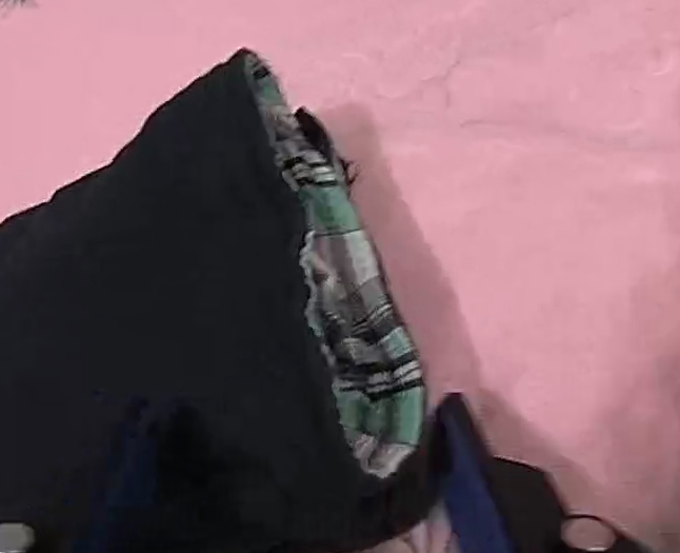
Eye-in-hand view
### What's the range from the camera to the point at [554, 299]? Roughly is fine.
around 14 cm

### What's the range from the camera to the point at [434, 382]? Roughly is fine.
around 14 cm

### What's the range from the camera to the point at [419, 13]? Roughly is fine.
around 24 cm

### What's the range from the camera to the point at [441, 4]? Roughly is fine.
around 24 cm

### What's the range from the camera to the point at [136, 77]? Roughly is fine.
around 27 cm

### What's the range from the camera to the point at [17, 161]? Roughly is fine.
around 26 cm

